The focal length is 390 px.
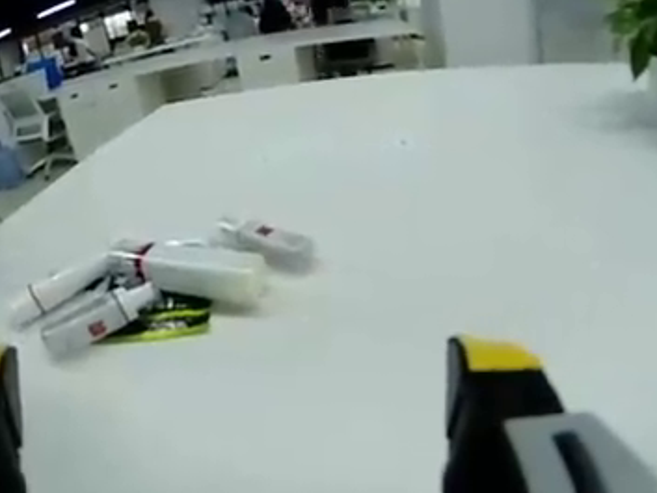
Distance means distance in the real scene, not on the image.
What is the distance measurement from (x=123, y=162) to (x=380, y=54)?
274.2cm

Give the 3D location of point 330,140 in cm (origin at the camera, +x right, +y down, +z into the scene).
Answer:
(0.6, -18.3, 66.3)

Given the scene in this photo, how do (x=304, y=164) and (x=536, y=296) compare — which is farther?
(x=304, y=164)

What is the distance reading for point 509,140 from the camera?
1.877 ft

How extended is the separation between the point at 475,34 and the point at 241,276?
2.718m

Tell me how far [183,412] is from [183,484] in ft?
0.201

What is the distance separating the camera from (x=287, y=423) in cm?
24.4

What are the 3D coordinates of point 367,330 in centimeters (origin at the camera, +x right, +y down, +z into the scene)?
(3.3, 6.7, 31.0)

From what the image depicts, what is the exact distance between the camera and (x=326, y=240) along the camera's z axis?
1.372ft

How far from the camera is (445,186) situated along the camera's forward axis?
1.582 feet

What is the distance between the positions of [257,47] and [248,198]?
2181 mm

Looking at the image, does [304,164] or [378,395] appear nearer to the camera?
[378,395]

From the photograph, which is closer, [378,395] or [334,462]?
[334,462]

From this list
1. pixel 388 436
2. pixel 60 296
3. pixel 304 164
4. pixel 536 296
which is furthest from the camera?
pixel 304 164

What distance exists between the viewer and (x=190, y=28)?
478.4 cm

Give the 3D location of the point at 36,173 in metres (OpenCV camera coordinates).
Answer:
(-2.627, -0.576, 2.775)

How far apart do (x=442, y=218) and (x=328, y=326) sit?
0.621 ft

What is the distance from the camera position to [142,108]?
2.399m

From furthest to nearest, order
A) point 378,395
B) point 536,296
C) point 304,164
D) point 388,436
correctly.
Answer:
point 304,164
point 536,296
point 378,395
point 388,436

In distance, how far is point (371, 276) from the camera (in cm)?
36.3

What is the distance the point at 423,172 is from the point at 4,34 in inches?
241.61

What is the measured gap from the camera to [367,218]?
0.445m

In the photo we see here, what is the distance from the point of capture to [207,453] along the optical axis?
0.737ft
